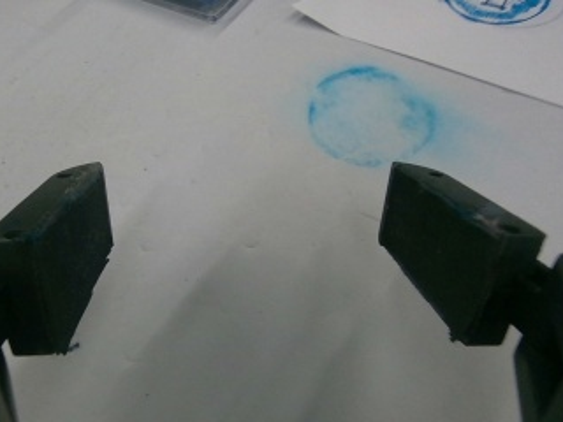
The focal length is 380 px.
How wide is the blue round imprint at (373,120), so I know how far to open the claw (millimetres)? Approximately 46 mm
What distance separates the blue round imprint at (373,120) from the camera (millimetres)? Approximately 143 mm
